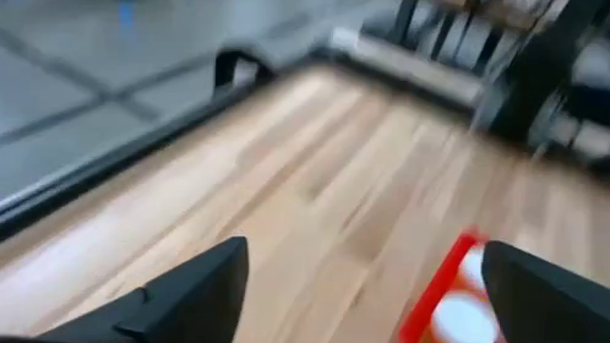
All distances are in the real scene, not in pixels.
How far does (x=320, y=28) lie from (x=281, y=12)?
419mm

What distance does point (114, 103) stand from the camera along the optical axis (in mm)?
2175

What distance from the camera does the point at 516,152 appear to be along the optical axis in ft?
1.985

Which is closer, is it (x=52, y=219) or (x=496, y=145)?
(x=52, y=219)

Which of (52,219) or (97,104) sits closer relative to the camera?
(52,219)

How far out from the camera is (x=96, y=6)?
10.223 ft

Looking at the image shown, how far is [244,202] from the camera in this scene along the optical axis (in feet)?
1.411

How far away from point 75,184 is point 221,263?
37.2cm

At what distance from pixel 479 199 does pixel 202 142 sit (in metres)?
0.359

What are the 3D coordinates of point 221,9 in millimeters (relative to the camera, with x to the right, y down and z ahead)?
(-709, -1383, 3518)

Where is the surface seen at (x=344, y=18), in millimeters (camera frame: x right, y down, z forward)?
(384, -1443, 3816)

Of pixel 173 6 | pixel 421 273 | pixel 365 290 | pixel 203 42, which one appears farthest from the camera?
pixel 173 6

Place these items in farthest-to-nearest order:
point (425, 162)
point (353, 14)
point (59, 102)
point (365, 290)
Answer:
point (353, 14) → point (59, 102) → point (425, 162) → point (365, 290)

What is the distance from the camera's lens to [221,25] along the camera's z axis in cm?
323.8

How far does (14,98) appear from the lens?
207.4 cm

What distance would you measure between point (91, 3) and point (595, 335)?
12.276 feet

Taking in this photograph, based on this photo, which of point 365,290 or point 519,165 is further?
point 519,165

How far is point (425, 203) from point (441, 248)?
0.070 meters

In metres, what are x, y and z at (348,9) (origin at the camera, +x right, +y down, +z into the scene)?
(0.444, -1.630, 4.050)

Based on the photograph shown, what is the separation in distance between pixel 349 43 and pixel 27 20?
2821 mm

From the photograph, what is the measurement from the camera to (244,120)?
55.5 centimetres

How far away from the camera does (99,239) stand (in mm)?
366

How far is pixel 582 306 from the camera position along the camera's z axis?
0.066m
